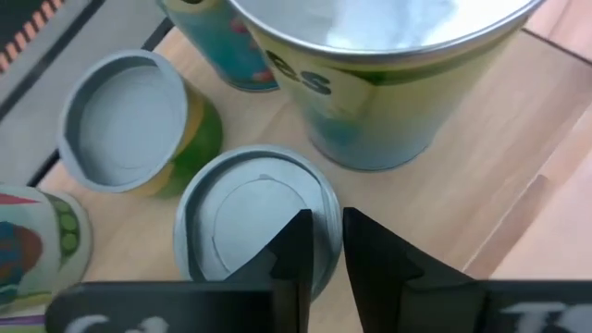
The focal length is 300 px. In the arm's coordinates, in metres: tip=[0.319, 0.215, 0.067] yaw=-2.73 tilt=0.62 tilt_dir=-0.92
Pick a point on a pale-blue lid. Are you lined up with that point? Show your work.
Pale-blue lid: pixel (257, 222)
Going straight down, the gripper lands at: (326, 221)
Offset right in the image ≈ -0.026 m
Offset up in the image ≈ 0.000 m
Image right, in the arm's axes = (cos(yaw), sin(yaw)) = (cos(-2.73), sin(-2.73)) = (-0.916, -0.400)
Image up, in the arm's axes = (-sin(yaw), cos(yaw)) = (0.400, -0.916)
Move = offset right × image right + offset up × image up = -0.026 × (-0.916, -0.400) + 0.000 × (0.400, -0.916) = (0.024, 0.010) m
Goal = tip + move = (0.319, 0.215) + (0.024, 0.010) = (0.343, 0.225) m
Length of the move = √(0.024² + 0.010²) = 0.026 m
Lined up (within 0.02 m)? 0.026 ≥ 0.02, so no
